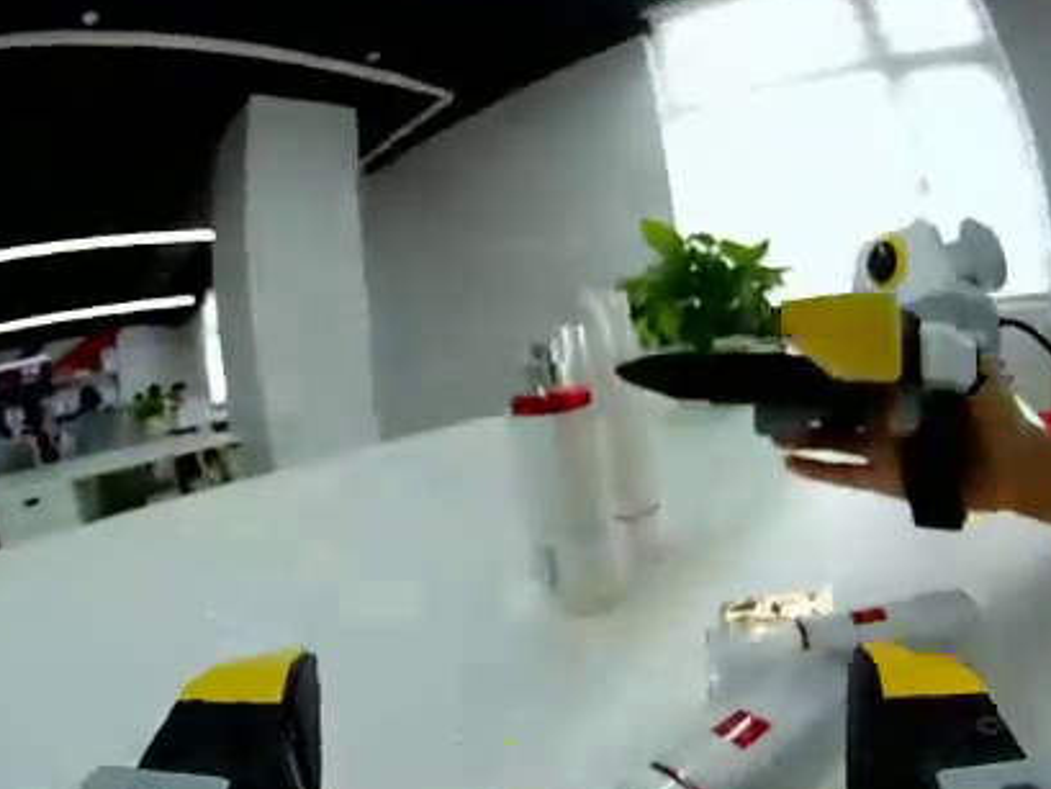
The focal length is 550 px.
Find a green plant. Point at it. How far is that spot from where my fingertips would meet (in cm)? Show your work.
Where the fingertips would meet: pixel (560, 618), depth ≈ 12.4 cm
Green plant: pixel (702, 296), depth ≈ 94.1 cm
Forward = object depth - fingertip depth = 94.1 - 12.4 = 81.7 cm
Right of the fingertips ≈ 23.7 cm
Down from the fingertips ≈ -25.0 cm
Total distance = √(forward² + right² + down²) = √(81.7² + 23.7² + (-25.0)²) = 88.7 cm
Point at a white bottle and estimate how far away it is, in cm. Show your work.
Location: (576, 553)
Edge pixels: (519, 488), (605, 472)
Size in pixels = √((605 - 519)² + (488 - 472)²) = 87 px
Actual size ≈ 4.9 cm
Depth = focal length × actual size / size in pixels = 550 × 4.9 / 87 = 31.0 cm
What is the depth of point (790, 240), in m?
2.185
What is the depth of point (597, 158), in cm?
263.5
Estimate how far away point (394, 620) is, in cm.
31.2
